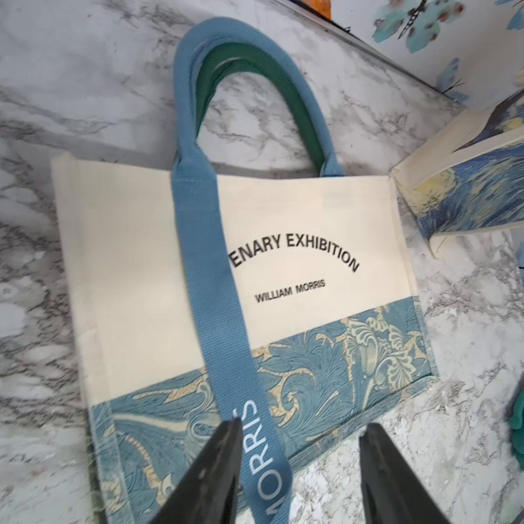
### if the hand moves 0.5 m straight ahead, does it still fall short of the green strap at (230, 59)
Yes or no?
No

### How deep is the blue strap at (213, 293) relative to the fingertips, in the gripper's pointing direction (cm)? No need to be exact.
14 cm

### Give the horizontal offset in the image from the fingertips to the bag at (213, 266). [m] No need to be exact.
0.07 m to the left

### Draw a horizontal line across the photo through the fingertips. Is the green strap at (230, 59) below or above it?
Above

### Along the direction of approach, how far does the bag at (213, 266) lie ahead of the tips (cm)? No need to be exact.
15 cm

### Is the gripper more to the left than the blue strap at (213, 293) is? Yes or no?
No

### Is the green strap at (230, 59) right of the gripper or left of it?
Left

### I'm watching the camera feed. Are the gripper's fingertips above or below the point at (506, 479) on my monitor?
Above

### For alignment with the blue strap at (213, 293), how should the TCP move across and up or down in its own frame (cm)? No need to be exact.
7 cm to the left and 4 cm down

